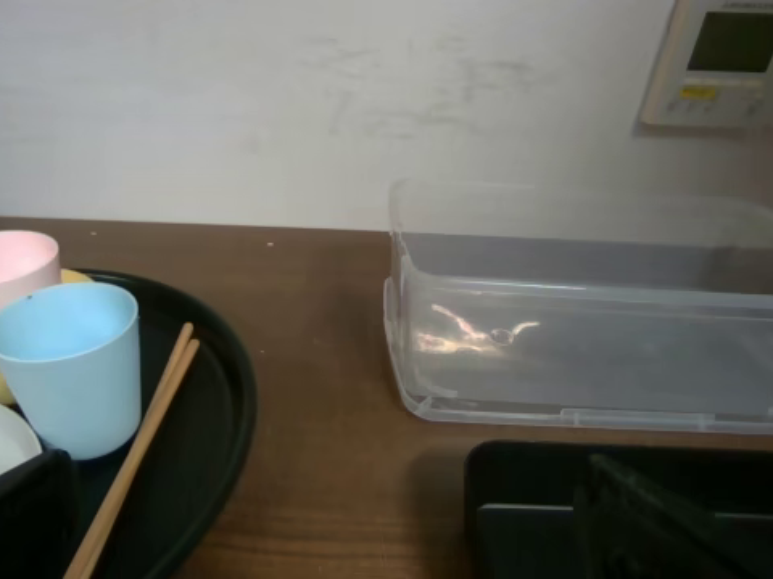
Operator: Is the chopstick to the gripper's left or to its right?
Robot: Left
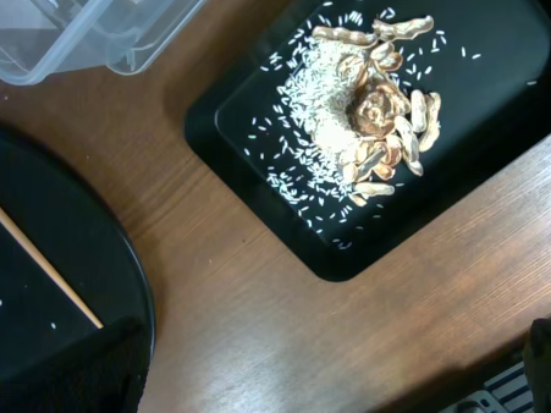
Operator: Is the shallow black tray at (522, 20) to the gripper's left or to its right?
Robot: Right
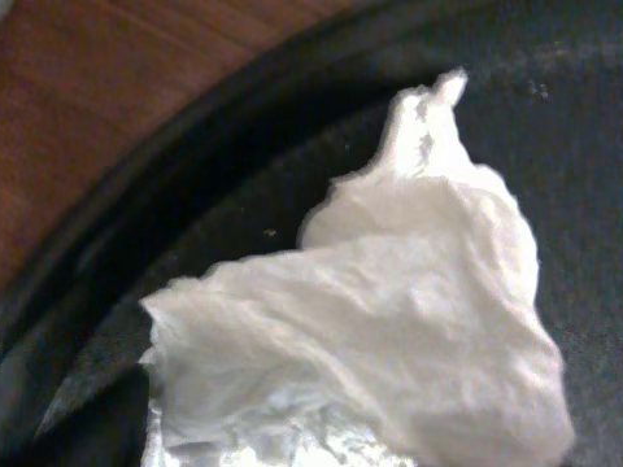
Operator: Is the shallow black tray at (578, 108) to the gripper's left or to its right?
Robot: Right
